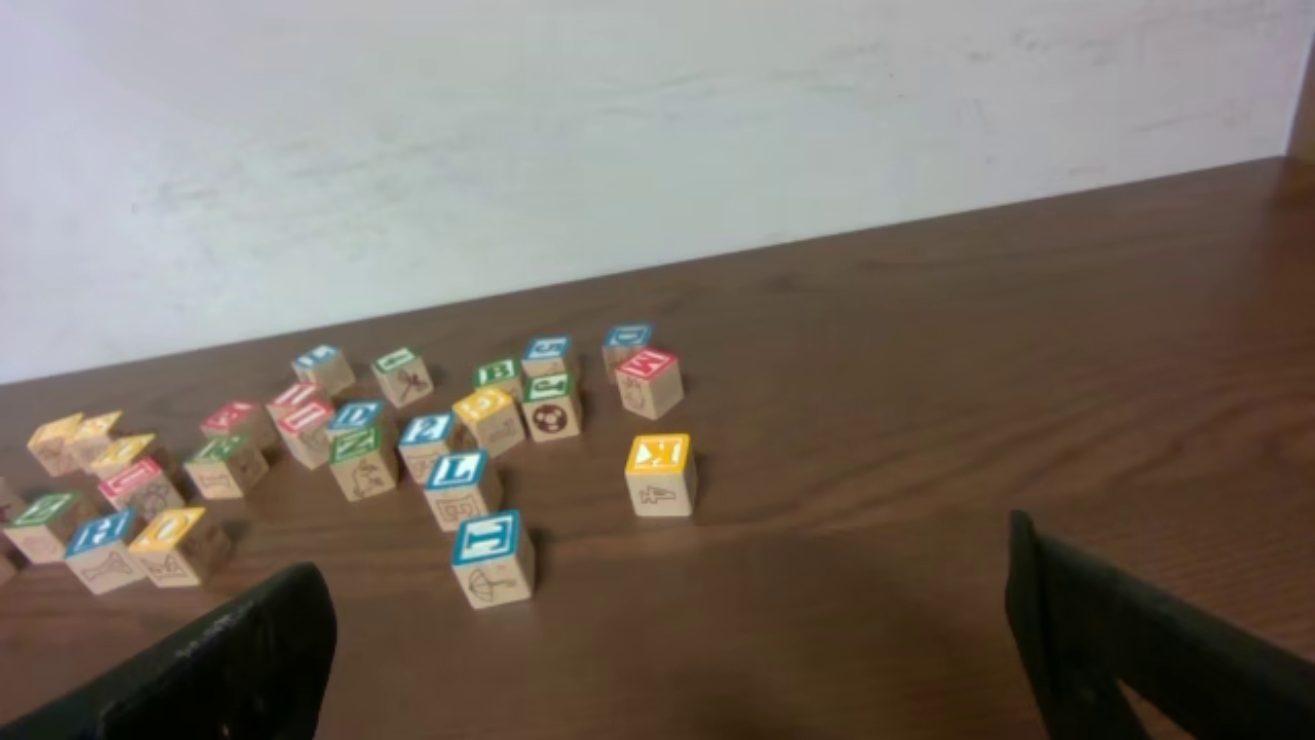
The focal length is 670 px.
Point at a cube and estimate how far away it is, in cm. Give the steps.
Location: (650, 383)
Edges: (644, 350), (655, 419)
Size in the image = √((655 − 644)² + (419 − 350)²) = 70 px
Physical size ≈ 4.4 cm
Distance from the camera = focal length × physical size ÷ size in the image = 670 × 4.4 ÷ 70 = 42.1 cm
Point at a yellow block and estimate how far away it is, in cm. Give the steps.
Location: (660, 451)
Edges: (631, 454), (689, 454)
Size in the image = 689 − 631 = 58 px
Physical size ≈ 3.0 cm
Distance from the camera = focal length × physical size ÷ size in the image = 670 × 3.0 ÷ 58 = 34.7 cm
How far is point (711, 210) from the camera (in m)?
0.601
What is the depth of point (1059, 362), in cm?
39.4
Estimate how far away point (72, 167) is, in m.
0.564
